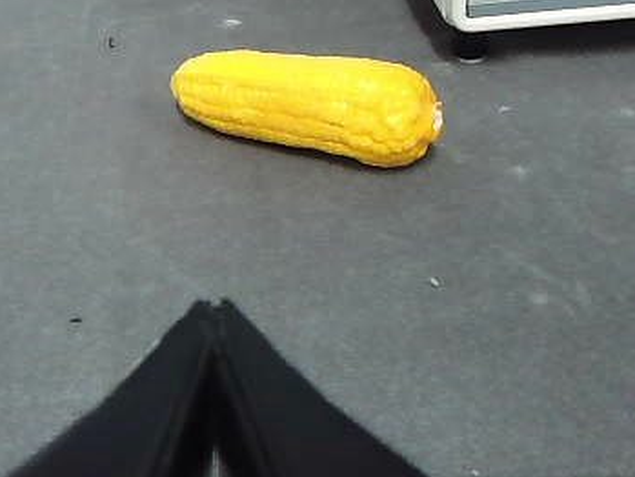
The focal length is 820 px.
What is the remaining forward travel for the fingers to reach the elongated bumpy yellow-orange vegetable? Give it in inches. 9.0 inches from the fingertips.
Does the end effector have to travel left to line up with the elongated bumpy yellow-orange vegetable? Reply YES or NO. NO
